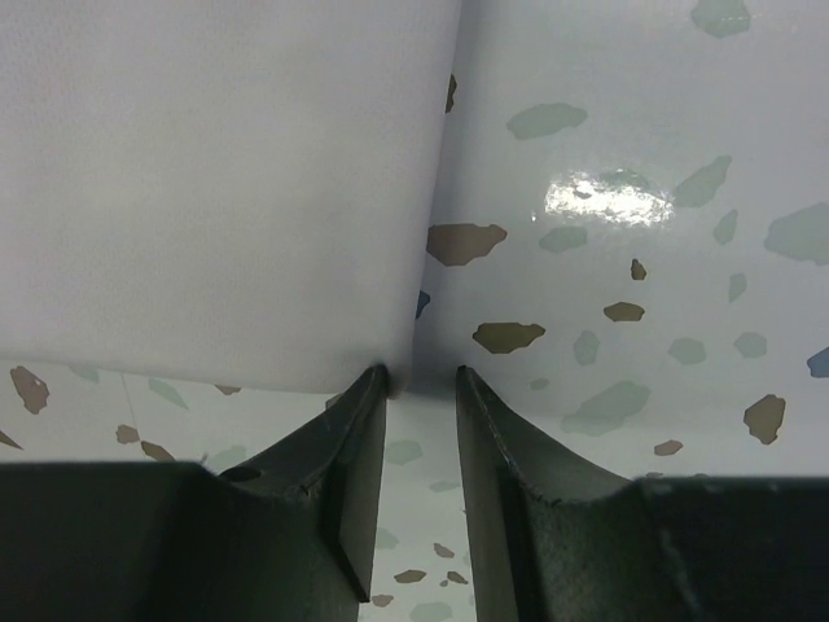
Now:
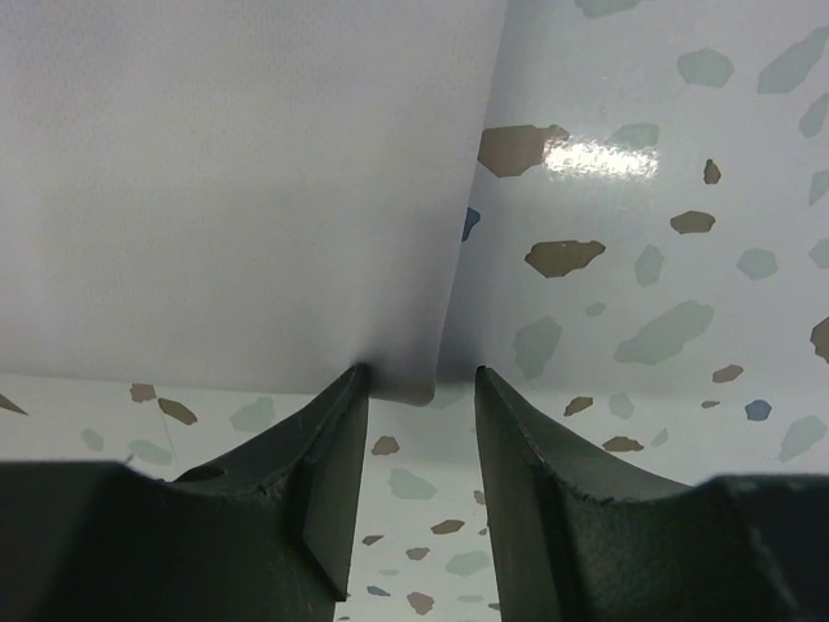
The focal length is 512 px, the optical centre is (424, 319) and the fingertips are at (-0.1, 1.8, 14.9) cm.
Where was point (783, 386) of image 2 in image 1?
[722, 462]
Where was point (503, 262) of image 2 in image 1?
[452, 338]
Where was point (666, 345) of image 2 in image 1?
[607, 419]
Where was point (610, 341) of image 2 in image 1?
[555, 413]
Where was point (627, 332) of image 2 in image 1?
[570, 406]
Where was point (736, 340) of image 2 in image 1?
[673, 418]
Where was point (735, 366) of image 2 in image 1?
[674, 441]
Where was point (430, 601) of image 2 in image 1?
out of view
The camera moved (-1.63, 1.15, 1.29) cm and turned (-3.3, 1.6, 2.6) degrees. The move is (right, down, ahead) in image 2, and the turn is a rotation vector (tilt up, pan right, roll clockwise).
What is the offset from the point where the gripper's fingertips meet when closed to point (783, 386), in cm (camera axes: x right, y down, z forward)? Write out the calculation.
Same point in image 1: (722, 462)
Lens distortion: small
Without the rotation = (722, 462) rotated by (3.3, -1.6, -2.6) degrees = (705, 416)
Disparity in x = 705 - 783 = -78 px
Pixels from centre = 705 - 424 = 281 px
Depth = (focal length × move right - pixels from centre × move ahead) / disparity = (512 × (-1.63) - 281 × 1.29) / (-78) = (-834.56 - 362.49) / (-78) = -1197.05 / (-78) = 15.3 cm
Right of the camera = (x - centre x) × depth / focal length = (783 - 424) × 15.3 / 512 = 10.7 cm
Down from the camera = (y - centre y) × depth / focal length = (386 - 319) × 15.3 / 512 = 2.0 cm
Offset = (right, down, depth) - fingertips = (10.7, 2.0, 15.3) - (-0.1, 1.8, 14.9) = (10.8, 0.2, 0.4) cm
Would closing now pinch that exact spot? no
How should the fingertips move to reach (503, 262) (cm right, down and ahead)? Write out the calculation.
Same point in image 1: (452, 338)
Lens distortion: small
Without the rotation = (452, 338) rotated by (3.3, -1.6, -2.6) degrees = (438, 308)
Disparity in x = 438 - 503 = -65 px
Pixels from centre = 438 - 424 = 14 px
Depth = (focal length × move right - pixels from centre × move ahead) / disparity = (512 × (-1.63) - 14 × 1.29) / (-65) = (-834.56 - 18.06) / (-65) = -852.62 / (-65) = 13.1 cm
Right of the camera = (x - centre x) × depth / focal length = (503 - 424) × 13.1 / 512 = 2.0 cm
Down from the camera = (y - centre y) × depth / focal length = (262 - 319) × 13.1 / 512 = -1.5 cm
Offset = (right, down, depth) - fingertips = (2.0, -1.5, 13.1) - (-0.1, 1.8, 14.9) = (2.1, -3.3, -1.8) cm
Would closing now pinch that exact spot? no
